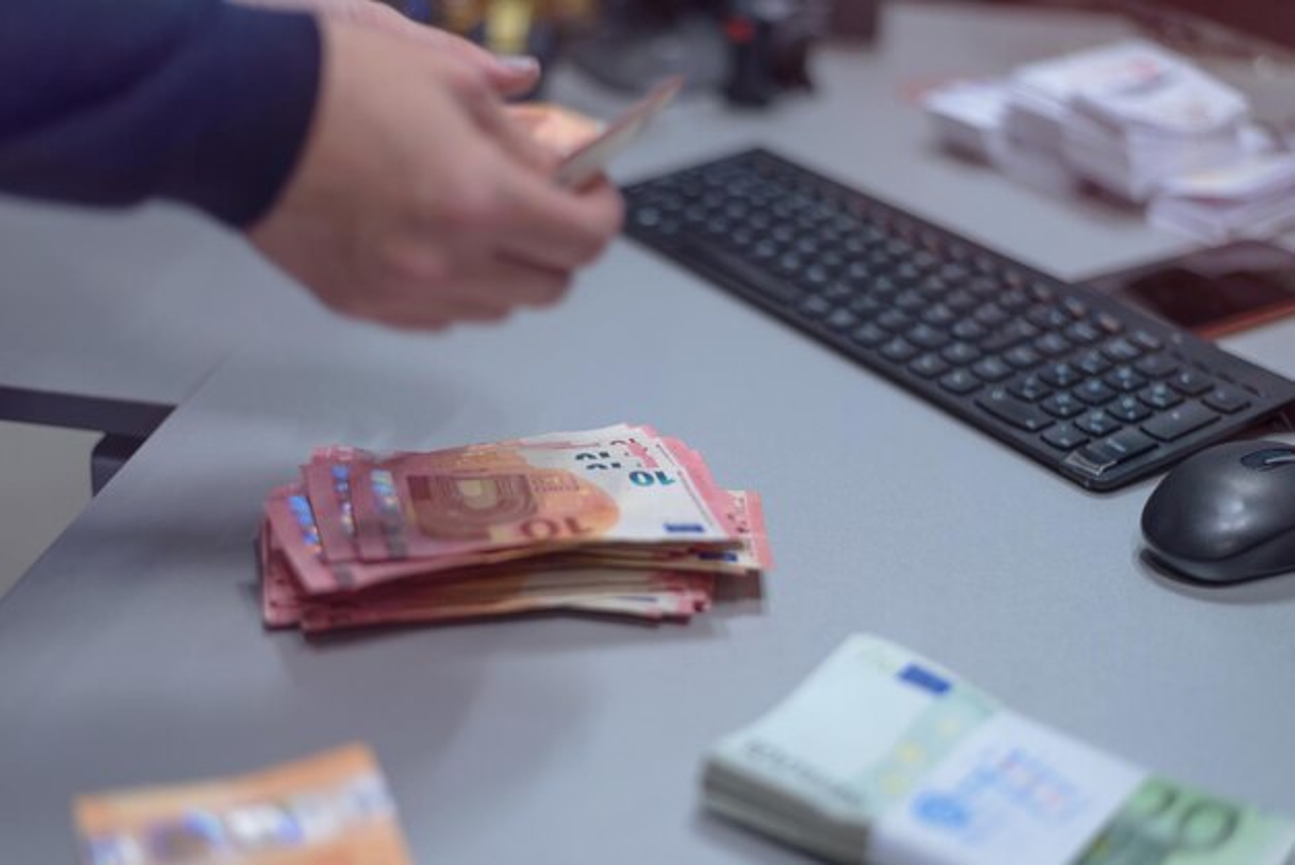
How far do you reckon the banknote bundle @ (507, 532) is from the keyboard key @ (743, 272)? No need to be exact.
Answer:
Around 29 cm.
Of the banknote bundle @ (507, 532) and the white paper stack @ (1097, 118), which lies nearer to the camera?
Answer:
It's the banknote bundle.
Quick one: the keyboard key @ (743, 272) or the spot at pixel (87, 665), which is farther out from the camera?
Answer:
My answer is the keyboard key @ (743, 272).
